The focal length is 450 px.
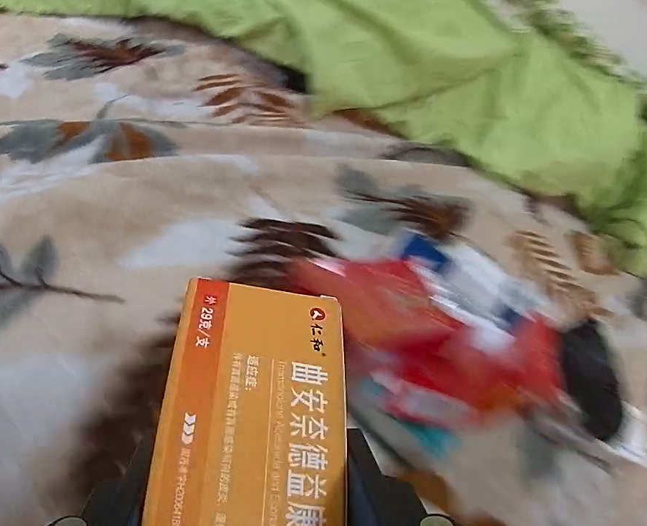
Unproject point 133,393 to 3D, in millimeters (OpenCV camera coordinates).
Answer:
(-71, 49, 154)

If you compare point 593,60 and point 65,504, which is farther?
point 593,60

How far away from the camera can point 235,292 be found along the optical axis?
127 mm

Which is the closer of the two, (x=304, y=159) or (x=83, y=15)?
(x=304, y=159)

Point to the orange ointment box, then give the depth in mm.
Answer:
[249,475], 88 mm

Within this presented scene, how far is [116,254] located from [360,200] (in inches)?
7.87

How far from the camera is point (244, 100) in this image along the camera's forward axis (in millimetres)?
416

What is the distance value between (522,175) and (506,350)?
1.556ft

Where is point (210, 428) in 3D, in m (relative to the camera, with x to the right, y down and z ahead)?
(-0.025, 0.037, 0.094)

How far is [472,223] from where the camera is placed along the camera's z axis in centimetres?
42.4

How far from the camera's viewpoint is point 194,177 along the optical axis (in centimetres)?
26.6

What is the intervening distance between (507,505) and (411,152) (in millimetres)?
392

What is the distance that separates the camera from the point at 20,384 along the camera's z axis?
13.5 centimetres

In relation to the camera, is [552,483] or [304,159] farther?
[304,159]

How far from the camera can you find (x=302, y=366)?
115mm

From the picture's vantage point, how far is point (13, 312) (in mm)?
155

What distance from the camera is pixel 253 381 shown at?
4.20 inches

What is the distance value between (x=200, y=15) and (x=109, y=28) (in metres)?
0.114
